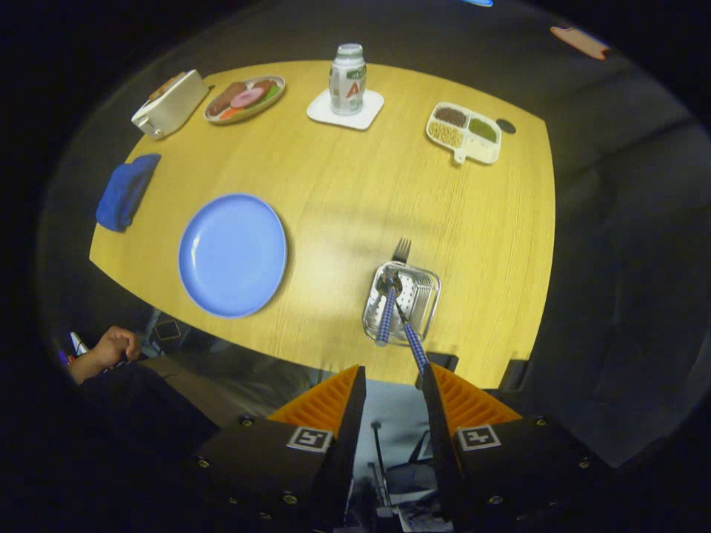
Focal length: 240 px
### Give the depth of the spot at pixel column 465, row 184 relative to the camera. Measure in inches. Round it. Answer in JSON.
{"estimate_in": 15}

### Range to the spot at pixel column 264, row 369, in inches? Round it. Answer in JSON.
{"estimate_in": 20}

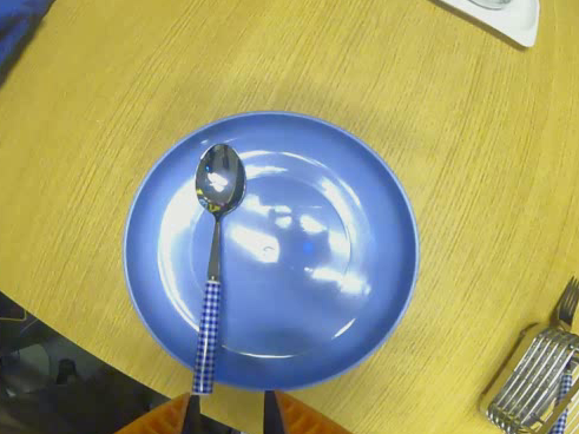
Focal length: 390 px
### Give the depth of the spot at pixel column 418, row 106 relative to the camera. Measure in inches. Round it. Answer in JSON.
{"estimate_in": 11}

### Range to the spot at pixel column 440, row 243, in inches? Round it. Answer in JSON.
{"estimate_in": 11}

